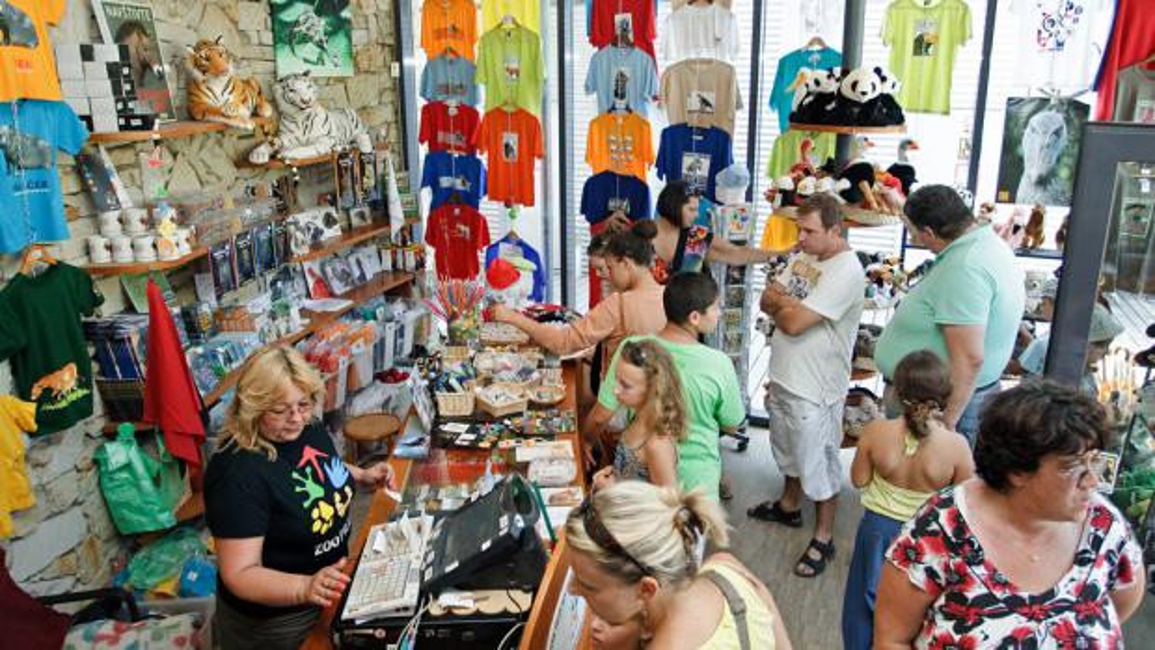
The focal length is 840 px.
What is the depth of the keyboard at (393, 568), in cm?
213.5
